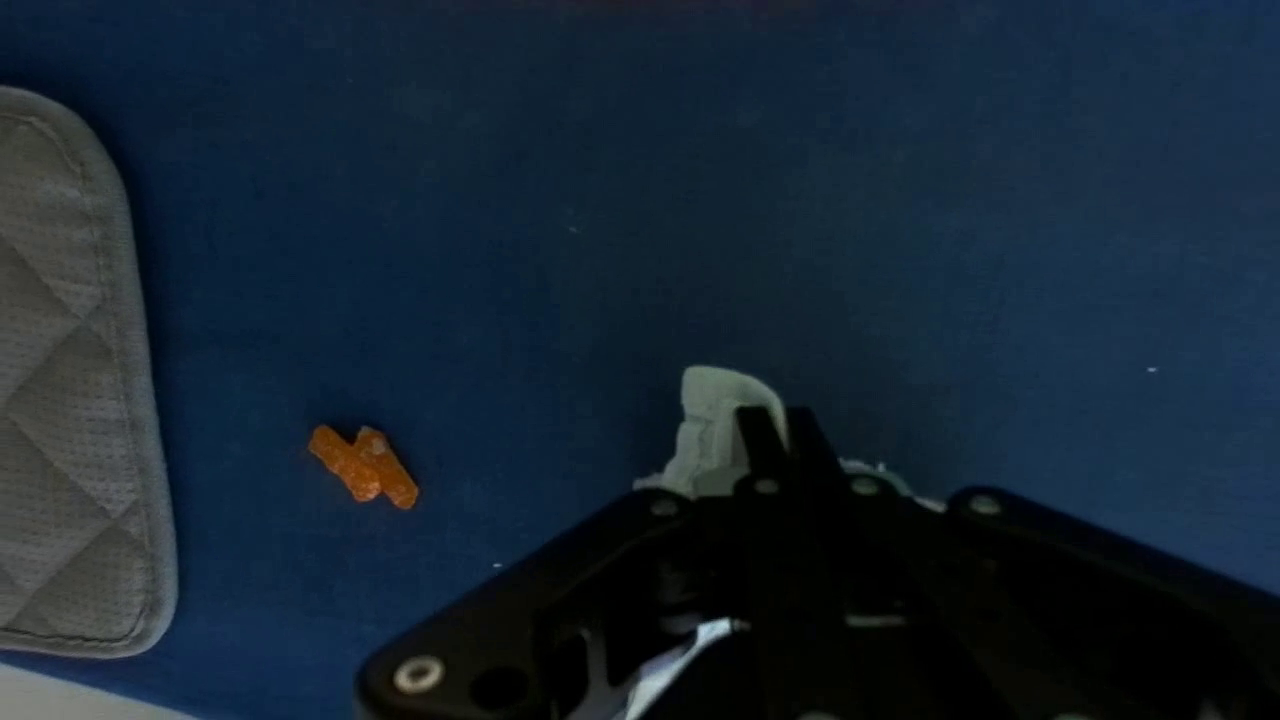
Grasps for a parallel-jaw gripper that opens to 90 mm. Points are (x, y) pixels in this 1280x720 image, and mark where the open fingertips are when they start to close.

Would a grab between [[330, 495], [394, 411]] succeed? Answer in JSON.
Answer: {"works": true}

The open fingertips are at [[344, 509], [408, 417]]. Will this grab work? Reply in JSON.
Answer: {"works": true}

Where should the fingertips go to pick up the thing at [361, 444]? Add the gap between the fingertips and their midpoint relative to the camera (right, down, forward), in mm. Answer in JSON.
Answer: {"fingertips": [[338, 500], [405, 419]], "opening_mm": 42, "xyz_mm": [-96, 34, 258]}

